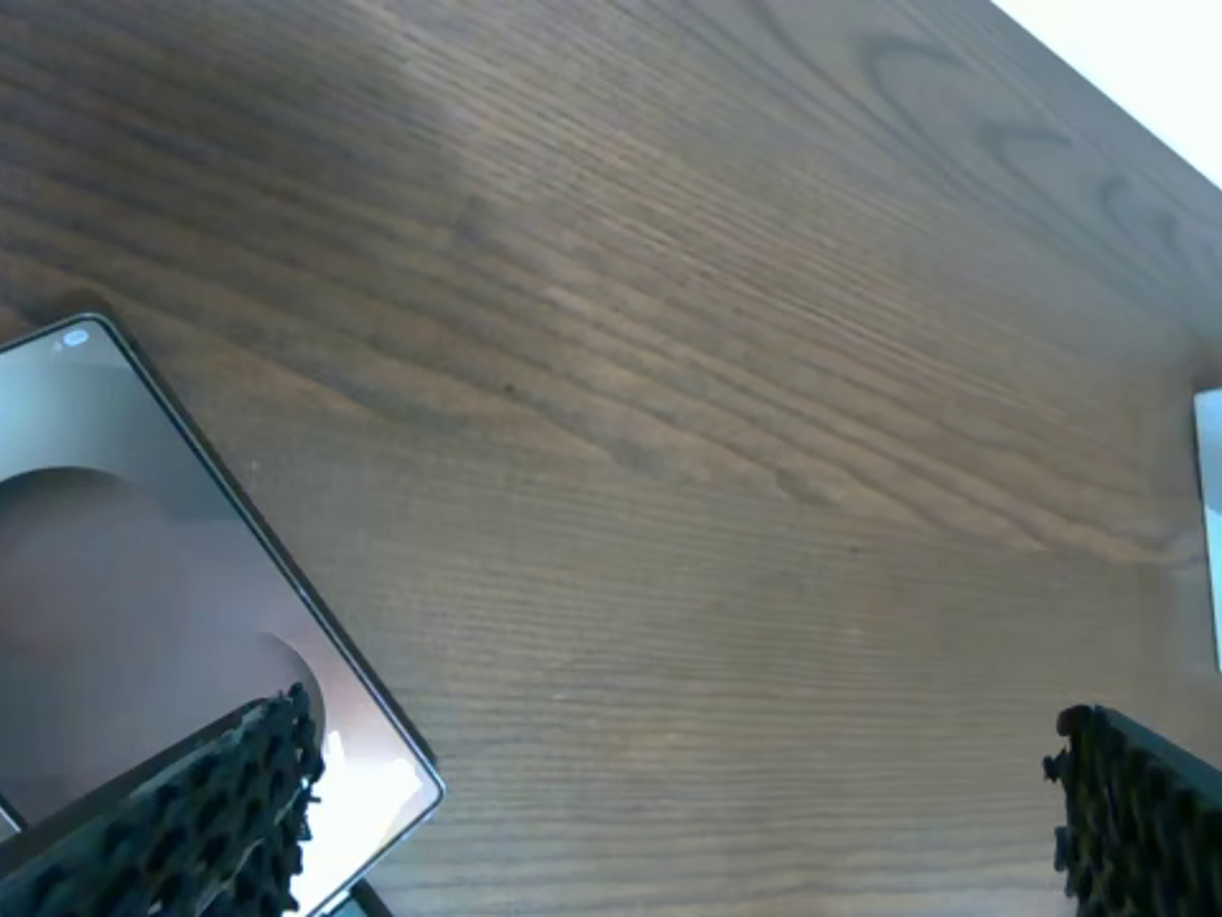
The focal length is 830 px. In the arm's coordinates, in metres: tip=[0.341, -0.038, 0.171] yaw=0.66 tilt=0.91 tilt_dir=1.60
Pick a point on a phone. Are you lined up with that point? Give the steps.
Phone: at (108, 610)
Where the gripper would land if lowered vertically: (330, 697)
Error right in the image ≈ -0.053 m
Error up in the image ≈ 0.021 m
Image right, in the arm's axes = (cos(yaw), sin(yaw)) = (cos(0.66), sin(0.66)) = (0.790, 0.613)
Image up, in the arm's axes = (-sin(yaw), cos(yaw)) = (-0.613, 0.790)
Move = error right × image right + error up × image up = -0.053 × (0.790, 0.613) + 0.021 × (-0.613, 0.790) = (-0.055, -0.016) m
Goal = tip + move = (0.341, -0.038) + (-0.055, -0.016) = (0.286, -0.054) m
Length of the move = √((-0.055)² + (-0.016)²) = 0.057 m
Lined up (within 0.02 m)? 0.057 ≥ 0.02, so no
